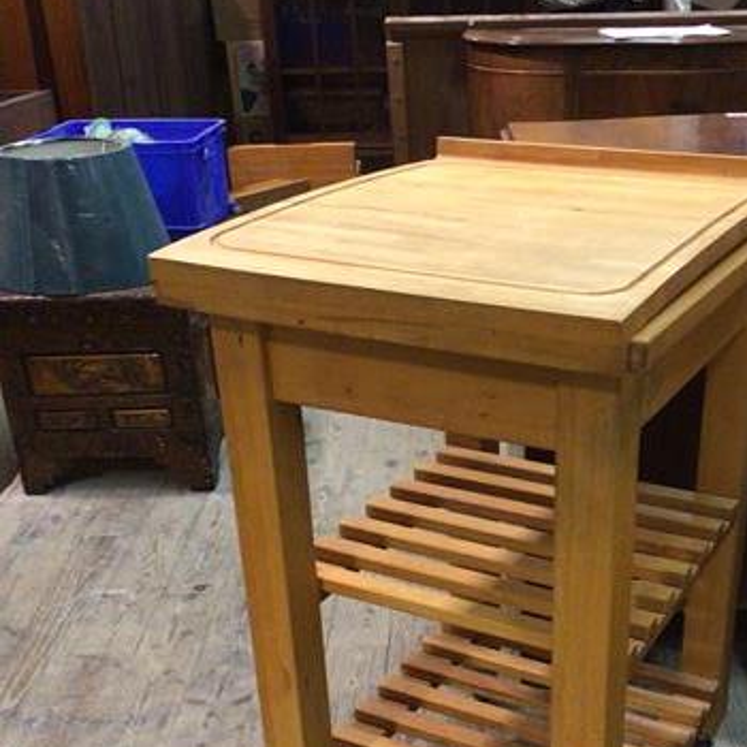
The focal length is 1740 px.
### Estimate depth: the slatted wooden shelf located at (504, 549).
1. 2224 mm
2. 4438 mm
1.

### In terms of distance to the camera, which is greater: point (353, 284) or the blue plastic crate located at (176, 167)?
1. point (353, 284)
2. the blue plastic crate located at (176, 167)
2.

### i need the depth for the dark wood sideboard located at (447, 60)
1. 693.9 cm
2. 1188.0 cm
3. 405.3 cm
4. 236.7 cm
3.

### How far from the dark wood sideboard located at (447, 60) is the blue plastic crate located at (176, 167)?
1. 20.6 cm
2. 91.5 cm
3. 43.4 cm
2.

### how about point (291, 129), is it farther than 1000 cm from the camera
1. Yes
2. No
2.

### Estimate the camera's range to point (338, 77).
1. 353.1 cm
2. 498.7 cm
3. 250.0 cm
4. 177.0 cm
2.

